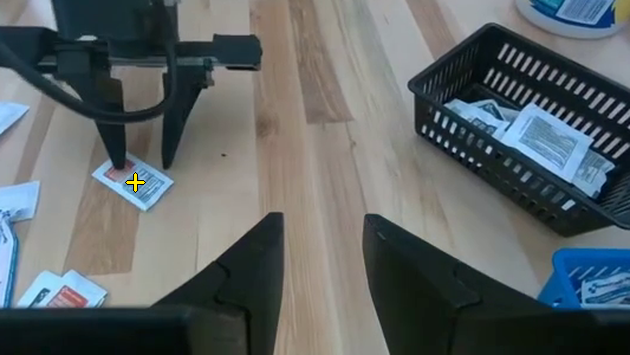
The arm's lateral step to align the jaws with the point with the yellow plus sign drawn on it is 5.0 in to the left.
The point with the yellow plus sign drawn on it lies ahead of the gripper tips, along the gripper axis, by 6.6 in.
